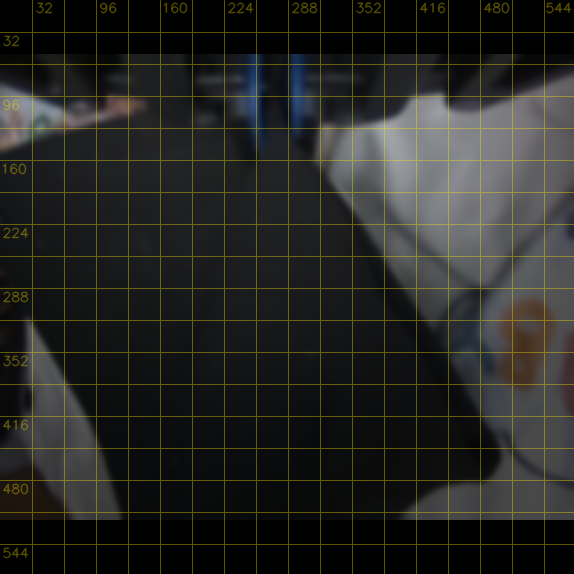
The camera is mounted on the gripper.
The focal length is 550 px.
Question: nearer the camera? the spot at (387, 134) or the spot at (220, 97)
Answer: The spot at (220, 97) is closer.

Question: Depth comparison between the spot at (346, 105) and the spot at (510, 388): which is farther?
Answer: The farther one is the spot at (510, 388).

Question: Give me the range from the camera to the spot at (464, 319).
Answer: 26.9 cm or so.

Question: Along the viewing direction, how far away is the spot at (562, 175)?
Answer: Approximately 22.4 cm.

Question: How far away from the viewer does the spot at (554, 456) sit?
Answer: 25.0 cm or so.

